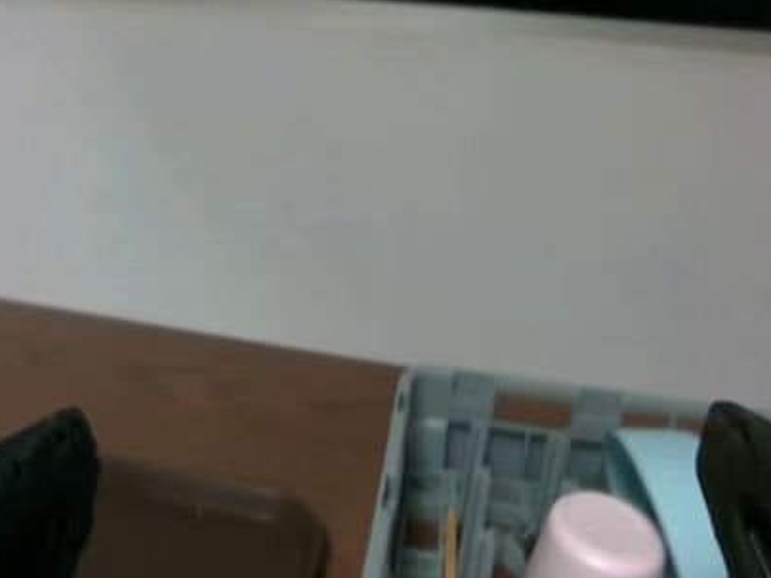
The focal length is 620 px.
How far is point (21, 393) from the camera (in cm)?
56.6
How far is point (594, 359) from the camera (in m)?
0.637
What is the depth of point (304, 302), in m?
0.676
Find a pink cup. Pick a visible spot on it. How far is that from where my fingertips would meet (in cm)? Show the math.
Where the fingertips would meet: at (380, 461), depth ~ 9.5 cm
Pink cup: at (602, 540), depth ~ 30.4 cm
Ahead = object depth - fingertip depth = 30.4 - 9.5 = 20.9 cm
Right of the fingertips ~ 10.9 cm
Down from the fingertips ~ 11.7 cm
Straight-line distance = sqrt(ahead**2 + right**2 + down**2) = sqrt(20.9**2 + 10.9**2 + 11.7**2) = 26.3 cm
